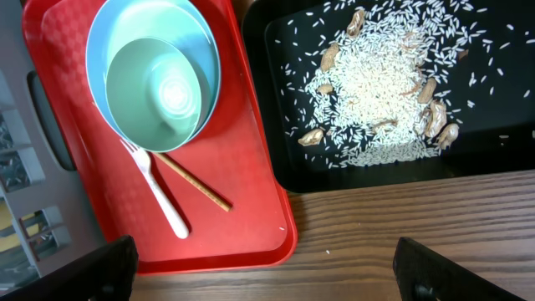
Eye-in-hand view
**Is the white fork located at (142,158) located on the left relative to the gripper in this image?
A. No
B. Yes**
B

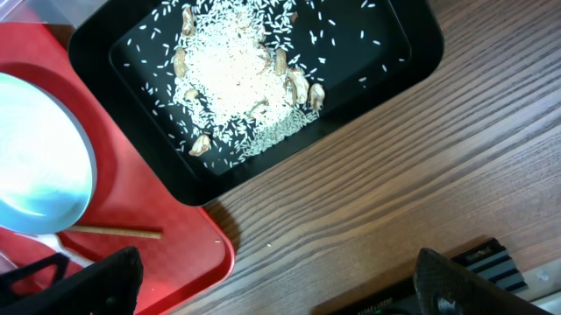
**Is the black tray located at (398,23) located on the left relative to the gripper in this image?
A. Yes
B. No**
B

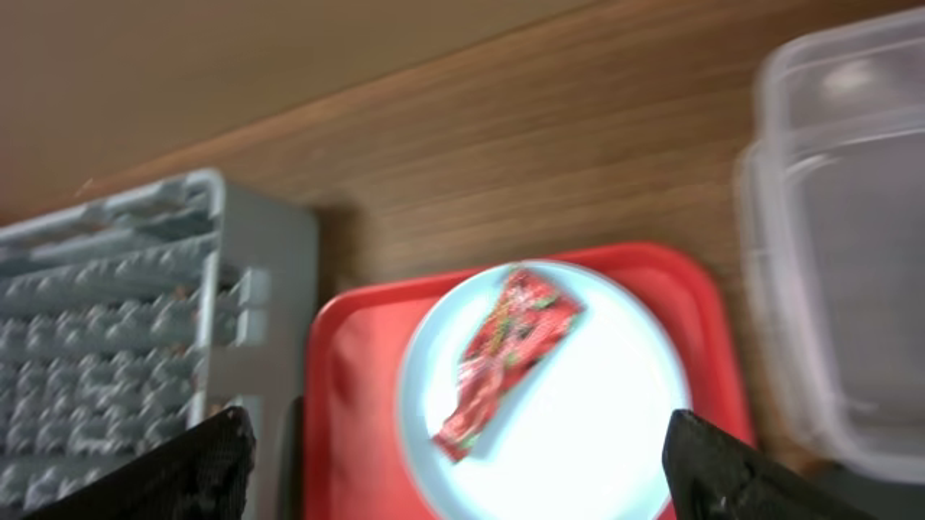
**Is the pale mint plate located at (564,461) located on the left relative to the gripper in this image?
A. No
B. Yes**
A

